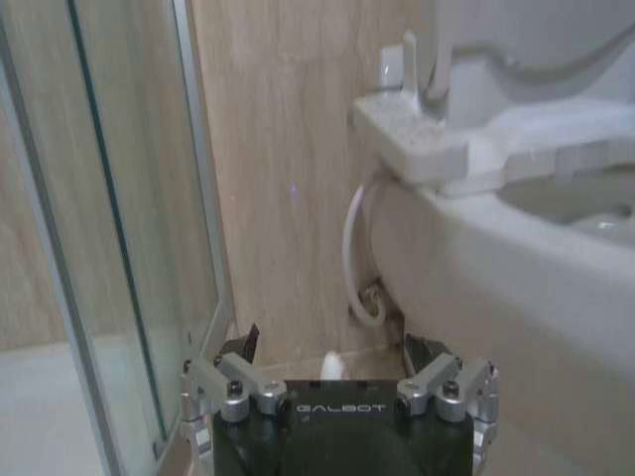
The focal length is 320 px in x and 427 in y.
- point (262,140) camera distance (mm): 718
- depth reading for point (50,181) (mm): 283
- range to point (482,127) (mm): 457
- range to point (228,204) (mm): 733
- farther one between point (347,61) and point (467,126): point (347,61)
